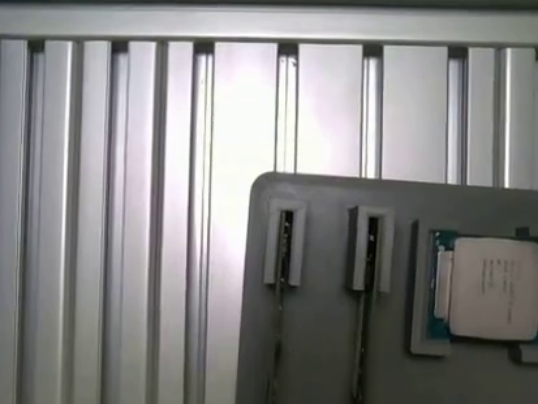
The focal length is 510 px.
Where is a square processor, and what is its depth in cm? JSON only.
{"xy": [491, 283], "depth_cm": 21.4}
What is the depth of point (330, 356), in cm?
22.9
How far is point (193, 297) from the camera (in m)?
0.24
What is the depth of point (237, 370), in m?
0.23
